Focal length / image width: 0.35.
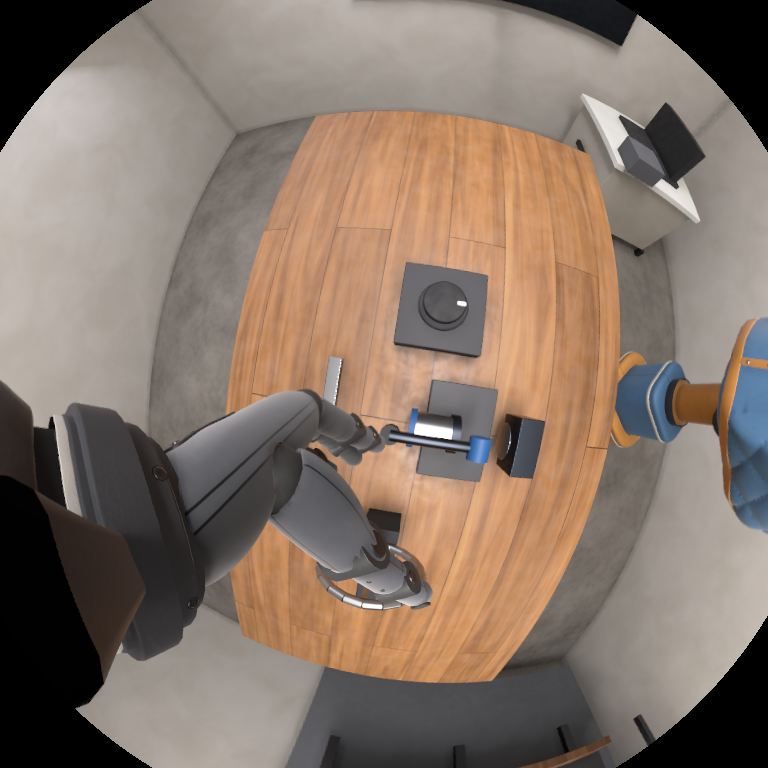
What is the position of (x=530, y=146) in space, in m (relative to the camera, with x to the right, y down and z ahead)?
(0.470, -0.762, 0.535)

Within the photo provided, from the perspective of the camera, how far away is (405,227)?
57.7 cm

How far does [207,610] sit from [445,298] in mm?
3014

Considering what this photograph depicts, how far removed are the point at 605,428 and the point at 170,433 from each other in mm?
2371

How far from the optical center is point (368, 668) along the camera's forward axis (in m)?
0.57

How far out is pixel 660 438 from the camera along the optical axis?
44.4cm

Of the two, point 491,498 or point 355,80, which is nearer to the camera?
point 491,498

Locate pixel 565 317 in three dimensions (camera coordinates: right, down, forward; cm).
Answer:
(43.5, -15.9, 53.3)

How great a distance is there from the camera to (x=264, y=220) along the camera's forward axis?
146.0cm

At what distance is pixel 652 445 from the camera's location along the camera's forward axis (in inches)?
45.68

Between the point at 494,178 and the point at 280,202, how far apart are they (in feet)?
1.99

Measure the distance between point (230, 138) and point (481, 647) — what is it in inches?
148.80

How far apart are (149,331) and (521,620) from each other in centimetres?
264.4

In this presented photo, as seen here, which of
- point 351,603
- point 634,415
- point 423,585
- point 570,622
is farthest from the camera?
point 570,622

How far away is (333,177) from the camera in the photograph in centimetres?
60.0

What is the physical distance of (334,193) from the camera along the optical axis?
1.962 feet

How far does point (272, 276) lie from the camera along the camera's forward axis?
612 millimetres

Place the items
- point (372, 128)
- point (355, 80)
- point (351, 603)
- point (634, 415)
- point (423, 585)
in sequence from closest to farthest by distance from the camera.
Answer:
point (423, 585), point (351, 603), point (634, 415), point (372, 128), point (355, 80)

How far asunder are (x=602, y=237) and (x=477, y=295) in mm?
494

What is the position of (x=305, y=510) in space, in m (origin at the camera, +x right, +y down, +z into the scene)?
(-0.025, 0.040, 0.076)

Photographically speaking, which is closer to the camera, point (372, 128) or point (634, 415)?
point (634, 415)

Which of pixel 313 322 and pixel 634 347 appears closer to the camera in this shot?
pixel 313 322

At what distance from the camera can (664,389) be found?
42.5 cm
